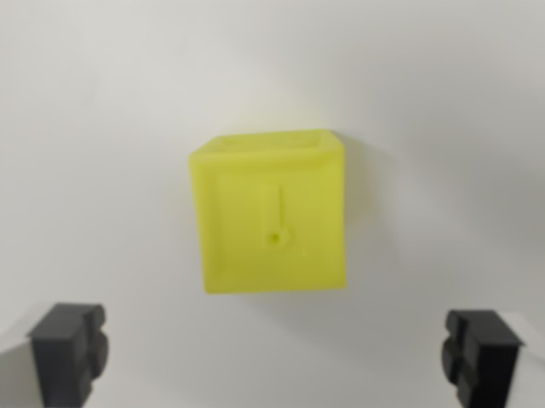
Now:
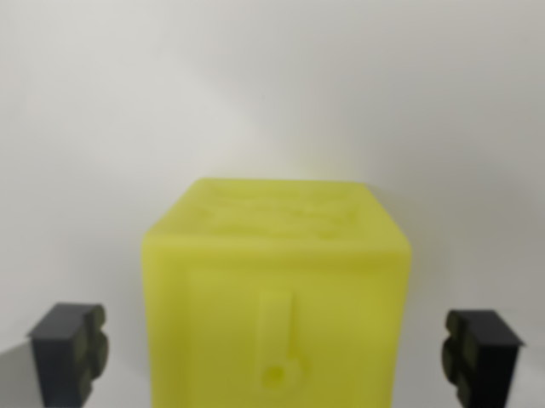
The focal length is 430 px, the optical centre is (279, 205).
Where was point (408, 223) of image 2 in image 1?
[362, 154]
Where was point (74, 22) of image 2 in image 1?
[127, 37]
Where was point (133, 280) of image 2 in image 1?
[176, 213]
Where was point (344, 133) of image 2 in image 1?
[311, 95]
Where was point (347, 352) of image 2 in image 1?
[316, 220]
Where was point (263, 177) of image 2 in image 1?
[259, 130]
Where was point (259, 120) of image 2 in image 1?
[253, 91]
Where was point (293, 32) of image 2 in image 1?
[270, 30]
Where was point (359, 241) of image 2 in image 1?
[316, 149]
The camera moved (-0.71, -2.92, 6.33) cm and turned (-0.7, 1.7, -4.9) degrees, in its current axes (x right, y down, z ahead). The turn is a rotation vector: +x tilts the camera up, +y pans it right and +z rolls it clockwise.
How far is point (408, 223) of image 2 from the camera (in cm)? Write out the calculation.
Match in image 1: (362, 154)
Lens distortion: small
With the camera's turn undone = (362, 154) rotated by (0.7, -1.7, 4.9) degrees = (353, 156)
Parallax in y = 156 − 223 = -67 px
Pixels from centre = 156 − 205 = -49 px
Depth = (focal length × move down − pixels from centre × move ahead) ÷ parallax = (430 × (-2.92) − (-49) × 6.33) ÷ (-67) = (-1255.6 − (-310.17)) ÷ (-67) = -945.43 ÷ (-67) = 14.1 cm
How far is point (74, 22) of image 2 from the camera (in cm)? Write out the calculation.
Match in image 1: (127, 37)
Lens distortion: small
With the camera's turn undone = (127, 37) rotated by (0.7, -1.7, 4.9) degrees = (127, 16)
Parallax in x = 127 − 74 = 53 px
Pixels from centre = 127 − 279 = -152 px
Depth = (focal length × move right − pixels from centre × move ahead) ÷ parallax = (430 × (-0.71) − (-152) × 6.33) ÷ 53 = (-305.3 − (-962.16)) ÷ 53 = 656.86 ÷ 53 = 12.4 cm
